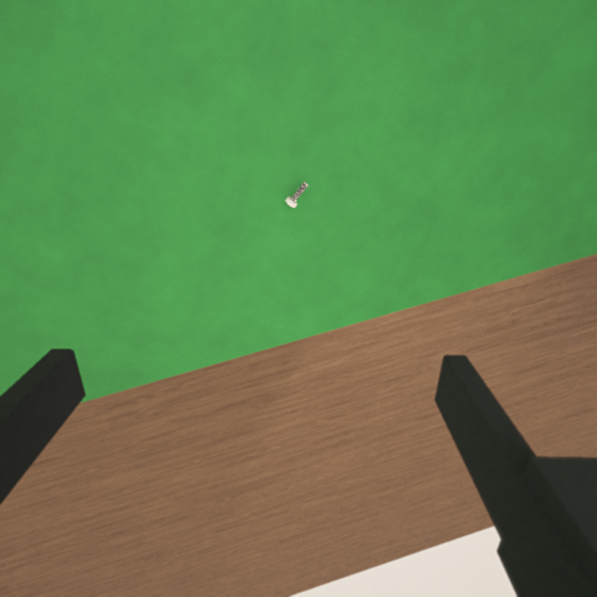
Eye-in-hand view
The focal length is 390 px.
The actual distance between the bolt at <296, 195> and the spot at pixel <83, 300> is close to 19.6 cm.
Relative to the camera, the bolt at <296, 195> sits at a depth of 30.0 cm.
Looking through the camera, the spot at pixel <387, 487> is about 248.2 cm away.
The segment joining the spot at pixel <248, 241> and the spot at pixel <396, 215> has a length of 13.2 cm.
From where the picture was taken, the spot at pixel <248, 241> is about 32.3 cm away.
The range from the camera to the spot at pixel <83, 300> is 32.1 cm.
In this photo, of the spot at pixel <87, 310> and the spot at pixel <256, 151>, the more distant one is the spot at pixel <87, 310>.
